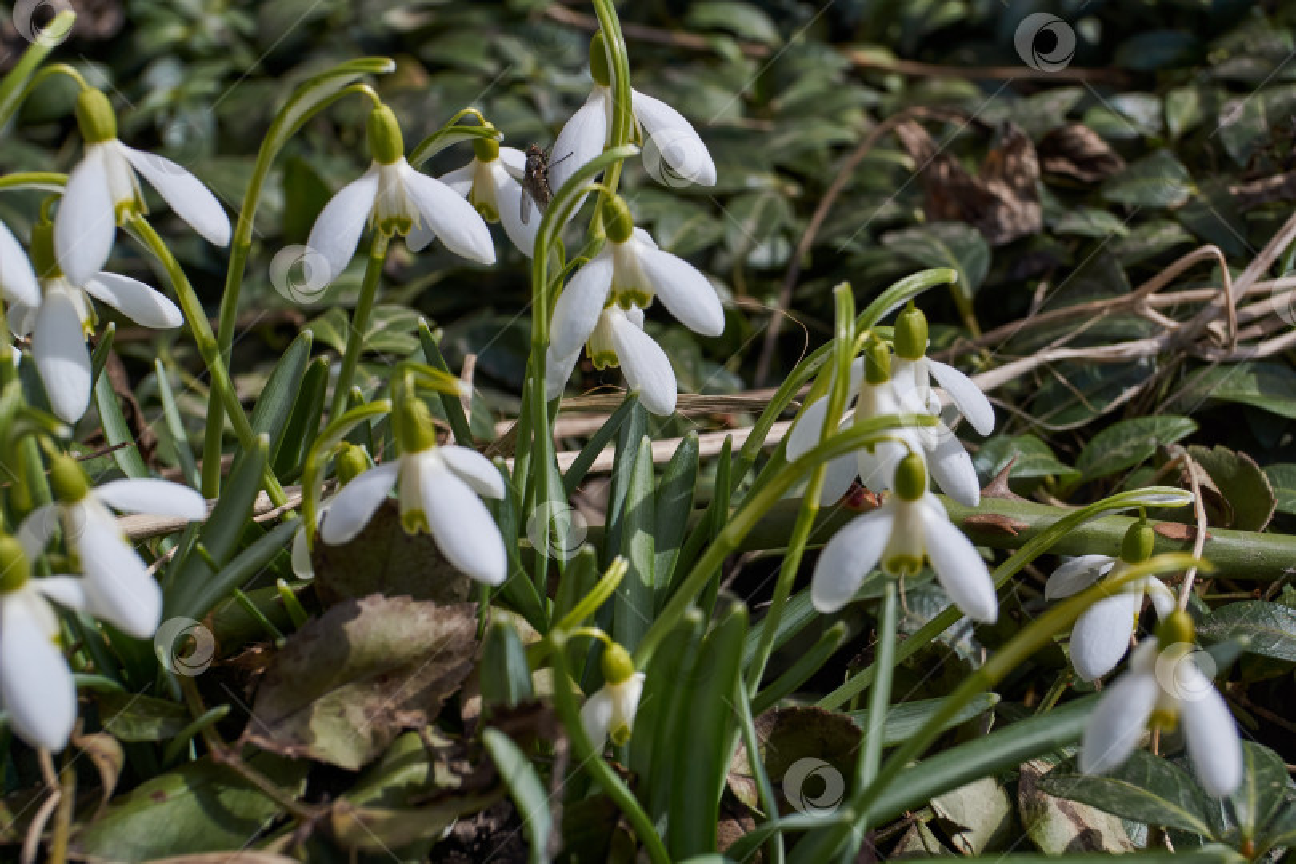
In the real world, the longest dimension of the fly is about 1.1cm.
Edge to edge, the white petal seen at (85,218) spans 0.8cm.
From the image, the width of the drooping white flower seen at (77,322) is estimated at 2.2cm.
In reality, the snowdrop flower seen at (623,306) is 2.4cm wide.
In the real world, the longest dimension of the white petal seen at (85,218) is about 1.7cm.
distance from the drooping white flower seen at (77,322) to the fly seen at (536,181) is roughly 6.7cm
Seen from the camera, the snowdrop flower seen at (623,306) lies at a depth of 25.8cm.
